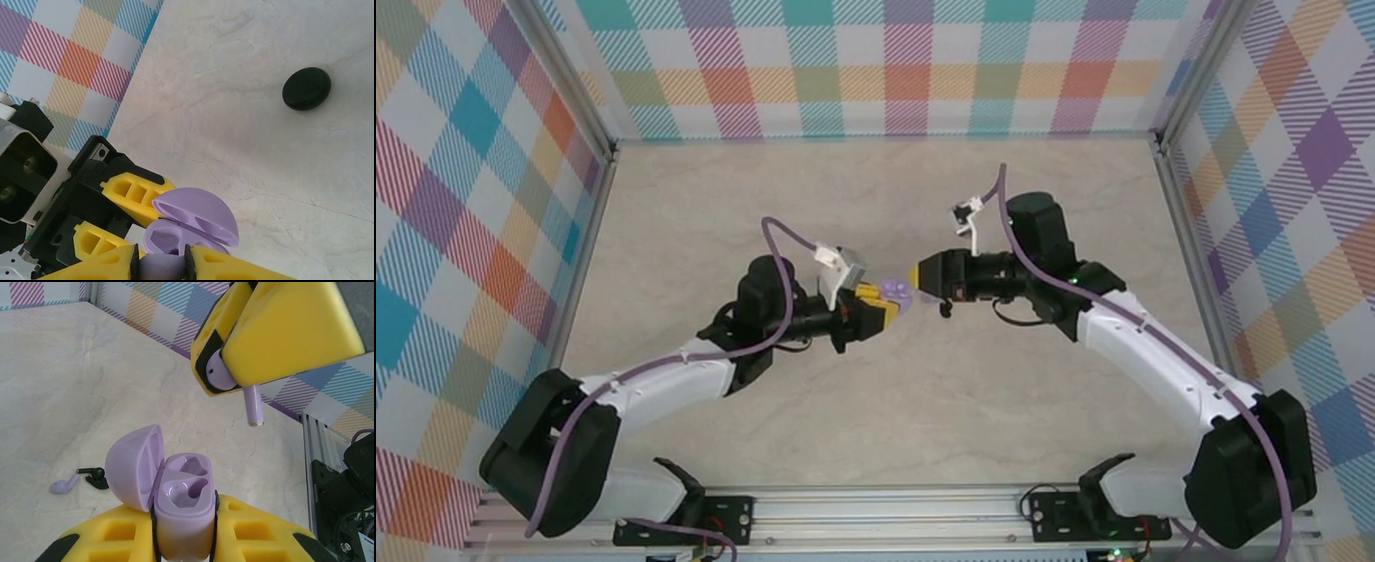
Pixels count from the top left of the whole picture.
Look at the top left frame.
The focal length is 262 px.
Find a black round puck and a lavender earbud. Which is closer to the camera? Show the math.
Black round puck: at (307, 88), depth ≈ 28.2 cm
Lavender earbud: at (160, 271), depth ≈ 8.2 cm
Compare the depths: 8.2 < 28.2
Closer: lavender earbud
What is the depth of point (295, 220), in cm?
27.6
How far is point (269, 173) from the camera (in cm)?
31.3
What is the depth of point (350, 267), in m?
0.23
